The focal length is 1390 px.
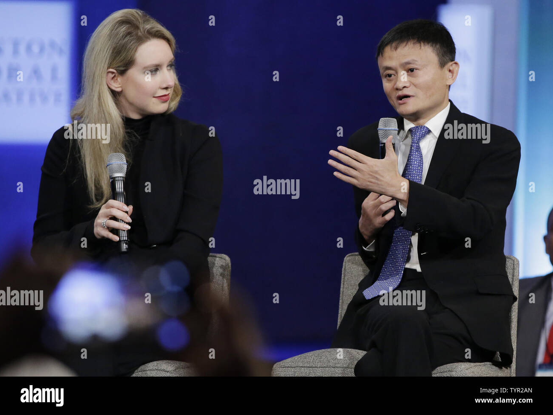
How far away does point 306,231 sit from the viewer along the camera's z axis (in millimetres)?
7344

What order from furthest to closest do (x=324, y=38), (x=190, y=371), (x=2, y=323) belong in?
(x=324, y=38) > (x=2, y=323) > (x=190, y=371)

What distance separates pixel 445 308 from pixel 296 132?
2.30 metres

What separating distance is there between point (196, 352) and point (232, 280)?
1866 millimetres

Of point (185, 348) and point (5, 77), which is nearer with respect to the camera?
point (185, 348)

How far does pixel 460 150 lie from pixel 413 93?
1.01 feet

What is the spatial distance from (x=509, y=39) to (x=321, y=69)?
98 cm

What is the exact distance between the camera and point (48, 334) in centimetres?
520

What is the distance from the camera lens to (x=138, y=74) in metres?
5.81

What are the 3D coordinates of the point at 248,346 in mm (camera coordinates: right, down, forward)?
(-134, 658, 6570)

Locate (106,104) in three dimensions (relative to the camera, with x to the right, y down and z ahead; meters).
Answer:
(-0.72, -0.43, 5.86)

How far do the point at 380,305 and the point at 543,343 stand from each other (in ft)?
5.04

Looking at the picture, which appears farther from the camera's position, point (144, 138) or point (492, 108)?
point (492, 108)

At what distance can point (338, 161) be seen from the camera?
24.4 feet

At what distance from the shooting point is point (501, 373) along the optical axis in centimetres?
506

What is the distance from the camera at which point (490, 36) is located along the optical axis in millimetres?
6949

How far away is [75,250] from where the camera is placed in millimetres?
5496

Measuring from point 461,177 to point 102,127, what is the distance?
153 centimetres

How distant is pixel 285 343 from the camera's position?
712cm

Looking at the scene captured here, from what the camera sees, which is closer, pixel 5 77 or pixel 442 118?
pixel 442 118

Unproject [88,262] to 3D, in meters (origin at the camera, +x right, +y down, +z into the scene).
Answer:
(-0.74, 0.22, 5.49)

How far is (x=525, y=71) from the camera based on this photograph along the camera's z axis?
6.94m

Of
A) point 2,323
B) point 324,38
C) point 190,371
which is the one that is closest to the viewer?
point 190,371
